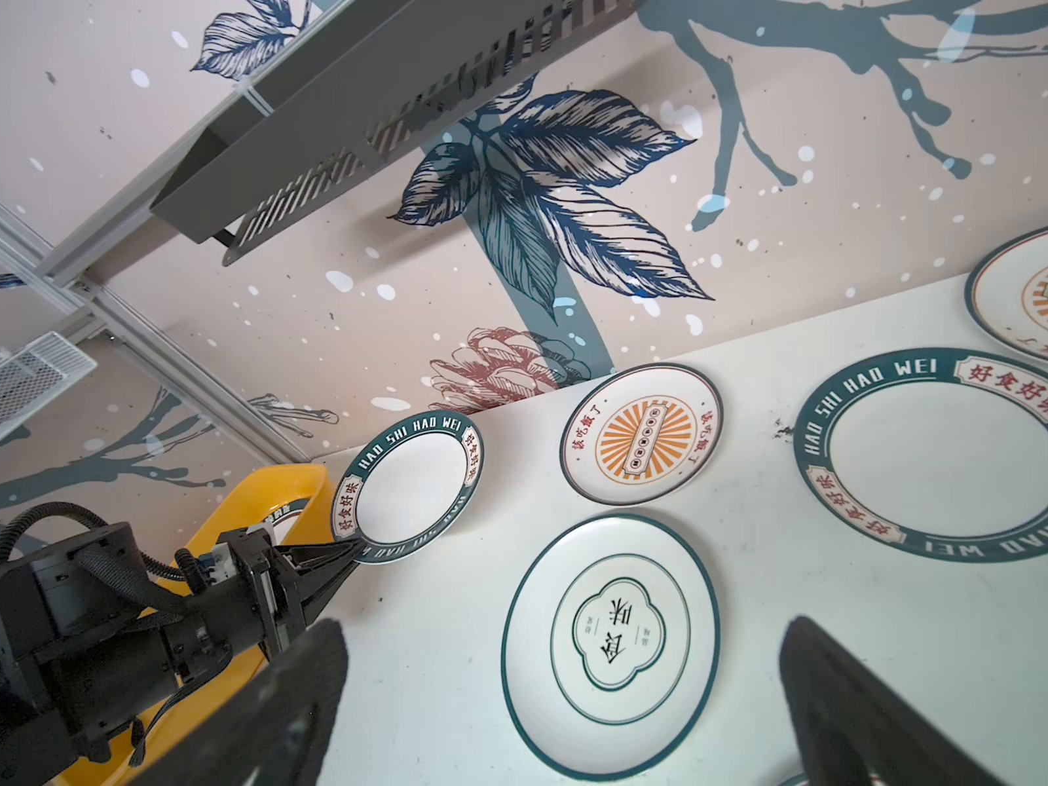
Q: Suppose the robot wants the yellow plastic bin seen at column 285, row 484 to leave its view as fast as possible. Should it rotate the camera right or left?
A: Right.
Q: Would the yellow plastic bin seen at column 285, row 484 get closer to the centre if the camera's view shifted left?
A: Yes.
